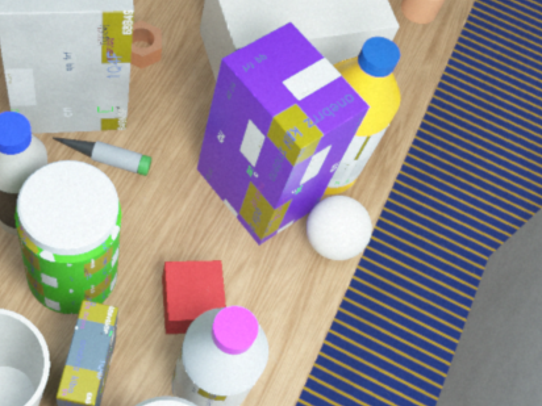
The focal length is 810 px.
[INFO] range offset the marker at (x=111, y=155) behind the spot at (x=209, y=405) (inches): 4.9
[INFO] the nut at (x=149, y=37) to the spot at (x=194, y=358) dist (inches): 14.6
[INFO] the marker at (x=111, y=155) to the spot at (x=247, y=191) straight line (inches): 5.2
[INFO] the nut at (x=149, y=37) z distance from camera (inches): 31.6
[INFO] the block at (x=191, y=292) observed depth (inches): 26.0
[INFO] farther-by the spot at (x=163, y=342) vs the spot at (x=194, y=358) (inches): 4.5
[INFO] distance camera to the spot at (x=8, y=400) (inches): 24.5
[INFO] the spot at (x=247, y=191) range from camera (inches): 27.2
